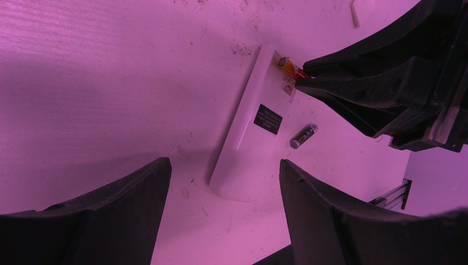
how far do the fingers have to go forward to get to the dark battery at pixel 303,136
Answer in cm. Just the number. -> 8.7
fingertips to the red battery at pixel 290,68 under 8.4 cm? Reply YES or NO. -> NO
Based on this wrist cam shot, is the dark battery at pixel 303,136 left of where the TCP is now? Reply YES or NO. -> NO
